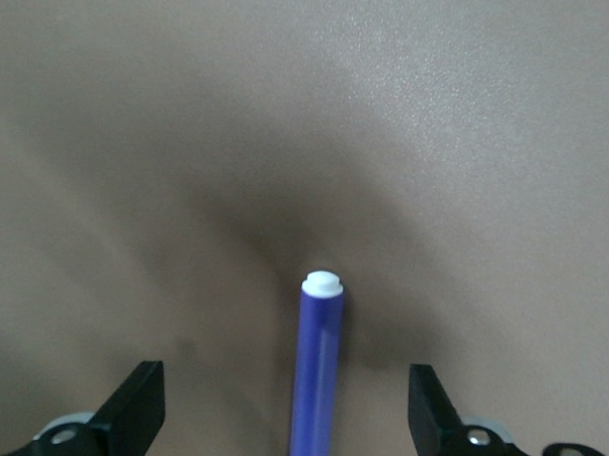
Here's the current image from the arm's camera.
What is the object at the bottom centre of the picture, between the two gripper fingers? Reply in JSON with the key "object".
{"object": "pen or marker"}
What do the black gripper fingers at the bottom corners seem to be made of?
Black plastic, with metal screws
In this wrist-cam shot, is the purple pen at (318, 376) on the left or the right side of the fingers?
right
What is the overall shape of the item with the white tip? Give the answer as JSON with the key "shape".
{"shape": "long thin cylinder"}
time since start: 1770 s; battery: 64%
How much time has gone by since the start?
1770 s
